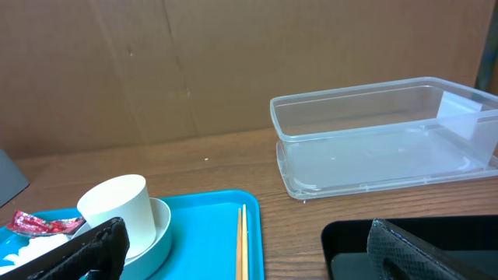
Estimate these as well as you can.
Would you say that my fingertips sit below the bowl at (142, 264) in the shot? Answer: no
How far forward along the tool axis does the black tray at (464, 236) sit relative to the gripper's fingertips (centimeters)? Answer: 12.1 cm
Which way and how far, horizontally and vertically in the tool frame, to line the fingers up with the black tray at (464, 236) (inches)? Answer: 8.7 in right / 4.9 in down
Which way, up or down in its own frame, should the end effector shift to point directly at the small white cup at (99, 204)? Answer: down
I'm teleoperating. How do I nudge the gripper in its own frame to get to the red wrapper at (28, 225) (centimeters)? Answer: 32.2 cm left / 19.8 cm down / 20.7 cm forward
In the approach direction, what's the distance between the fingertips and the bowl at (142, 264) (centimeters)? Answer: 11.6 cm
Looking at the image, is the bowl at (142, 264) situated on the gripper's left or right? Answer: left
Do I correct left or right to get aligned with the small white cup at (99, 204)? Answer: left
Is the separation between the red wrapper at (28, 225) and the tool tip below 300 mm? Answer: no
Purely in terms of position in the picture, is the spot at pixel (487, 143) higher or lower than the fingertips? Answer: higher
